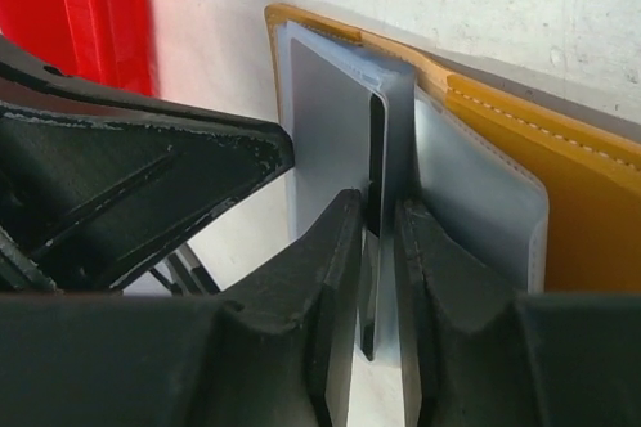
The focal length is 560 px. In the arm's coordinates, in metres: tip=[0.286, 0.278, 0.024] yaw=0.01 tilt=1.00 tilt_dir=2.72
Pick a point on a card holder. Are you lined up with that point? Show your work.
Card holder: pixel (604, 199)
Spot straight below the gripper: (375, 203)
Gap right in the image ≈ 0.055 m
Gap up in the image ≈ 0.028 m
Image right, in the arm's axes = (cos(yaw), sin(yaw)) = (cos(0.01), sin(0.01)) = (1.000, 0.010)
Image up, in the arm's axes = (-sin(yaw), cos(yaw)) = (-0.010, 1.000)
Move = gap right × image right + gap up × image up = 0.055 × (1.000, 0.010) + 0.028 × (-0.010, 1.000) = (0.055, 0.029) m
Goal = tip + move = (0.286, 0.278) + (0.055, 0.029) = (0.341, 0.307) m
Length of the move = √(0.055² + 0.029²) = 0.062 m
Lined up (within 0.02 m)? 0.062 ≥ 0.02, so no
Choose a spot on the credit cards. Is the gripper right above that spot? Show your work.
Credit cards: pixel (323, 124)
Spot straight below the gripper: (375, 203)
Gap right in the image ≈ -0.032 m
Gap up in the image ≈ 0.008 m
Image right, in the arm's axes = (cos(yaw), sin(yaw)) = (cos(0.01), sin(0.01)) = (1.000, 0.010)
Image up, in the arm's axes = (-sin(yaw), cos(yaw)) = (-0.010, 1.000)
Move = gap right × image right + gap up × image up = -0.032 × (1.000, 0.010) + 0.008 × (-0.010, 1.000) = (-0.032, 0.008) m
Goal = tip + move = (0.286, 0.278) + (-0.032, 0.008) = (0.254, 0.286) m
Length of the move = √((-0.032)² + 0.008²) = 0.033 m
Lined up (within 0.02 m)? 0.033 ≥ 0.02, so no
